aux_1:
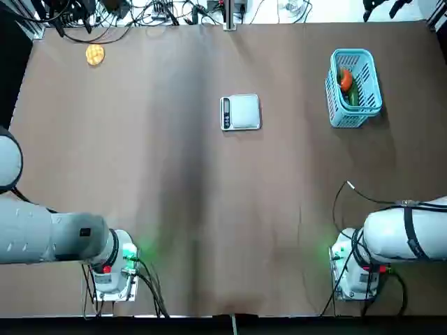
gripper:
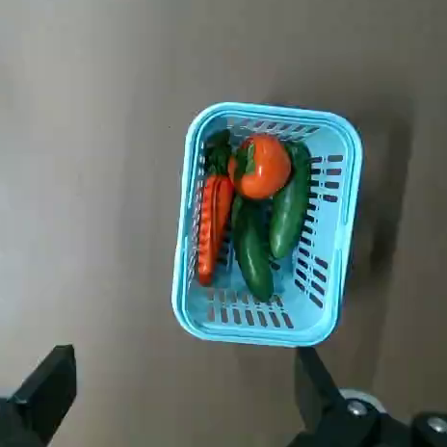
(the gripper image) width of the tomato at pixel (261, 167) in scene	3 in
